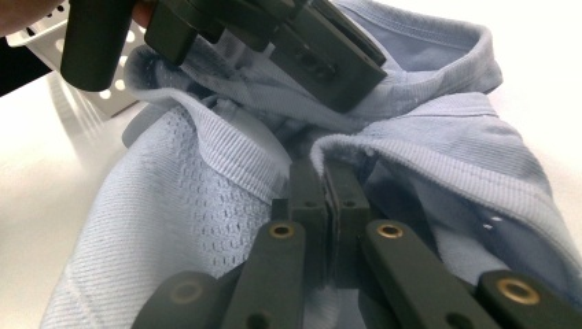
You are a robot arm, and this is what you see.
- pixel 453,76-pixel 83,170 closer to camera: pixel 453,76
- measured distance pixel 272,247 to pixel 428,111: 2.8 in
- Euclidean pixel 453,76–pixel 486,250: 2.6 in
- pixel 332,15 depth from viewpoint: 4.6 in
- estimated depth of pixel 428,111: 3.9 in
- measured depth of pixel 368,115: 4.8 in
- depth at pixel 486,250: 3.1 in
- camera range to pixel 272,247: 2.4 in
